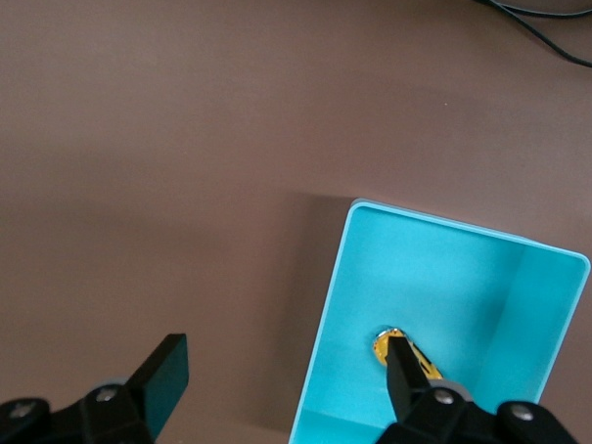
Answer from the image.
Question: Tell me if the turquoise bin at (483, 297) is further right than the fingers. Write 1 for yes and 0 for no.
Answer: 1

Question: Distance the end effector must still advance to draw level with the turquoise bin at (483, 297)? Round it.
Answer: The turquoise bin at (483, 297) is 12in ahead.

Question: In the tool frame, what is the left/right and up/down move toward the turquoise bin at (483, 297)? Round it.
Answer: Shift 9in to the right and 3in down.

